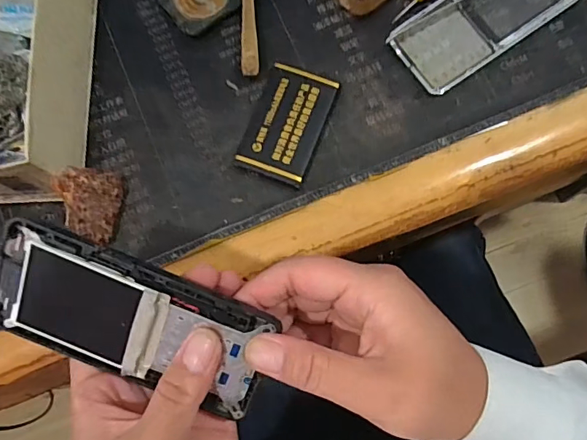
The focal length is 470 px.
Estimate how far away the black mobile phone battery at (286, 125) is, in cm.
31.9
